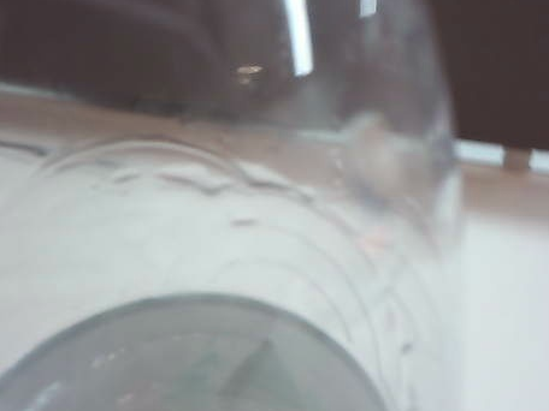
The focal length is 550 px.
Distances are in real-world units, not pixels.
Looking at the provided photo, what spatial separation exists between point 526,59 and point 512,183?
3.79 inches

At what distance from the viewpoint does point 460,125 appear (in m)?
0.475

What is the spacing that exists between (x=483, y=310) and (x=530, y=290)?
38 mm

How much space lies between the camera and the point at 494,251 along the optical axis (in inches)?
13.95

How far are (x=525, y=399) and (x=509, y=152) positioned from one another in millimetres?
276

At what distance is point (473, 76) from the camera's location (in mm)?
450

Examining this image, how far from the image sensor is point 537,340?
0.925ft

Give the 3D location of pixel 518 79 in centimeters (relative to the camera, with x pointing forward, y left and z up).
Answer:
(44.0, -19.2, 9.9)

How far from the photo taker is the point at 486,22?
0.426 m

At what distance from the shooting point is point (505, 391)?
0.251 metres

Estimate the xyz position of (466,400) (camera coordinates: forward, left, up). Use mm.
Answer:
(246, -85, -86)

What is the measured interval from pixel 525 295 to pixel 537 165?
201 millimetres

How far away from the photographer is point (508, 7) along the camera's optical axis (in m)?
0.417

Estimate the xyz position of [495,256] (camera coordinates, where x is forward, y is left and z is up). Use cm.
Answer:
(35.0, -13.9, -3.2)

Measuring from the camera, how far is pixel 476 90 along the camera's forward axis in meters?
0.455

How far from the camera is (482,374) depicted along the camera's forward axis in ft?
0.852
